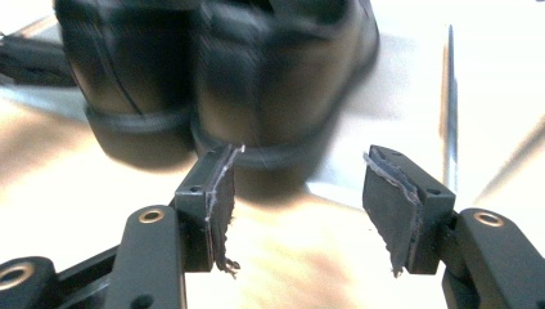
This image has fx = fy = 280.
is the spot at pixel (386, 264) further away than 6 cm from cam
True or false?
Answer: true
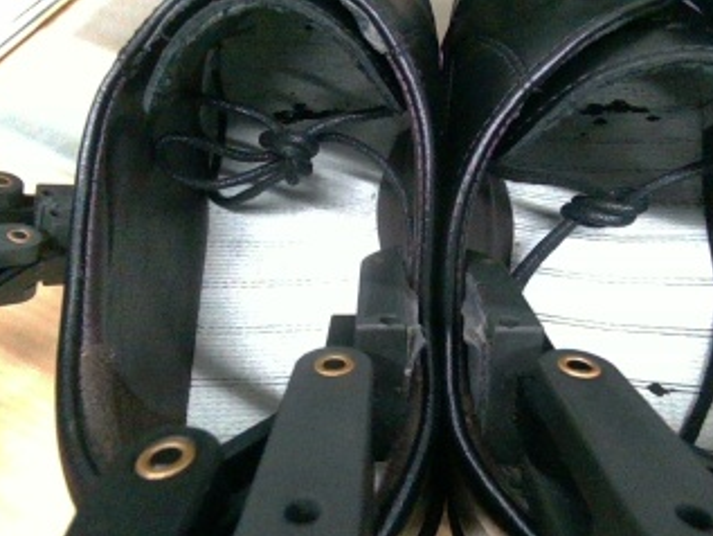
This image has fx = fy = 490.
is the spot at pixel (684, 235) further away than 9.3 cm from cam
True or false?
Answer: true
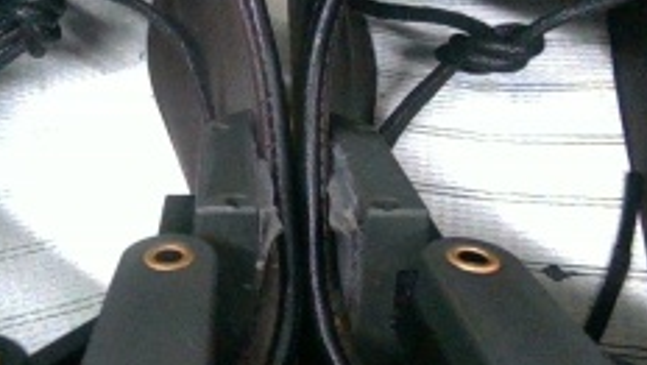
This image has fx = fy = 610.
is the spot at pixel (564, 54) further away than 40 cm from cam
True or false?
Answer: false
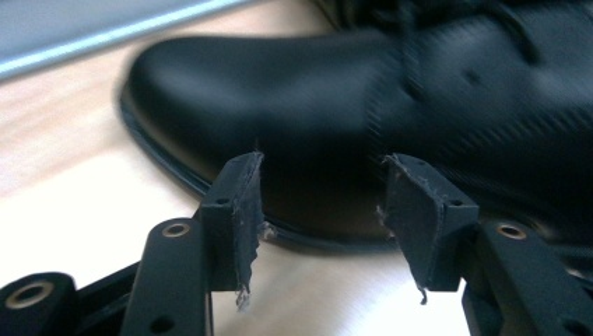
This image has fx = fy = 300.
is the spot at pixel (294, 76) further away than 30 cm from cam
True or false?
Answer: false
